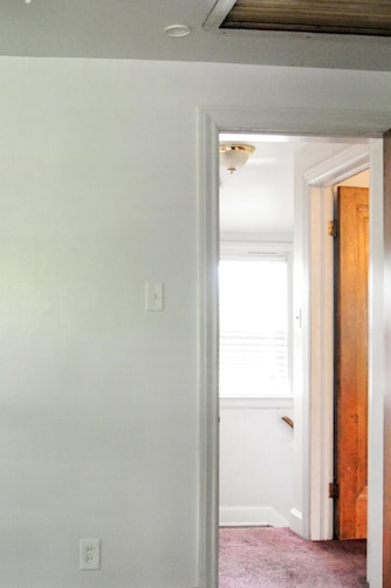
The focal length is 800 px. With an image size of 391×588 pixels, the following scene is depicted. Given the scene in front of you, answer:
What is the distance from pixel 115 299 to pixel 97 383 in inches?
14.2

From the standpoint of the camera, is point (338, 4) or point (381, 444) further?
point (381, 444)

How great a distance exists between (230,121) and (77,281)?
94 cm

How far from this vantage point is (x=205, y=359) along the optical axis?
11.2 ft

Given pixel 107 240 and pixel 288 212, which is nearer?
pixel 107 240

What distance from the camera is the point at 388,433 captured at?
3.33 metres

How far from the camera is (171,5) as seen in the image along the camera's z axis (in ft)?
9.17

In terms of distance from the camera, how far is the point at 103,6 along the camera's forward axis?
282cm

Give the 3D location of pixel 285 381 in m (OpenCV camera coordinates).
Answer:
(0.80, 0.78, 7.14)

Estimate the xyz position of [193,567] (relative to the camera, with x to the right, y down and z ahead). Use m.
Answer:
(0.00, 1.15, 3.40)

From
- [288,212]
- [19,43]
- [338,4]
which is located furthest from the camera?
[288,212]

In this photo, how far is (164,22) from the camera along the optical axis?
2976 mm

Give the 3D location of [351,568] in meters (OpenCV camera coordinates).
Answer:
(0.80, 1.40, 4.06)

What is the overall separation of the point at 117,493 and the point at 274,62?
1.94 m

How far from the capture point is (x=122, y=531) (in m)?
3.40

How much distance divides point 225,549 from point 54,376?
164 centimetres

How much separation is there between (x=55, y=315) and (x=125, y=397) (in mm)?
454

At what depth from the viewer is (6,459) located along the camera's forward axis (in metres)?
3.42

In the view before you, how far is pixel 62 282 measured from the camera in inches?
136

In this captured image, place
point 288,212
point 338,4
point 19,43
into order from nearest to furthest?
point 338,4 → point 19,43 → point 288,212

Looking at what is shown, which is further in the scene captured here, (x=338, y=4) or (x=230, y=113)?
(x=230, y=113)

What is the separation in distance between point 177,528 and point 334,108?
1922 millimetres

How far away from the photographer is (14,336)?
344 centimetres
